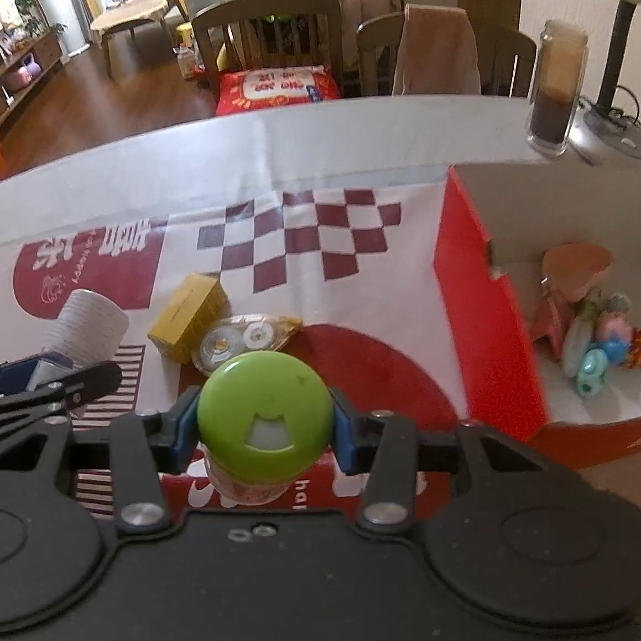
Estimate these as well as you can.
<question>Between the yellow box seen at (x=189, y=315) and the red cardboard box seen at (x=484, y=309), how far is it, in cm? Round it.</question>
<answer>Approximately 22 cm</answer>
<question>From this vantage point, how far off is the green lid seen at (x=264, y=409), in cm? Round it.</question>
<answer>Approximately 11 cm</answer>
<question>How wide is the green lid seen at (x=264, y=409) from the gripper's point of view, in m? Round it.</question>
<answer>Approximately 0.04 m</answer>
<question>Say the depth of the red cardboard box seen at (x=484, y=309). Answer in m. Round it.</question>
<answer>Approximately 0.23 m</answer>
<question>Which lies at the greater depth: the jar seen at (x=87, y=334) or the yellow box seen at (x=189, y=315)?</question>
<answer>The yellow box</answer>
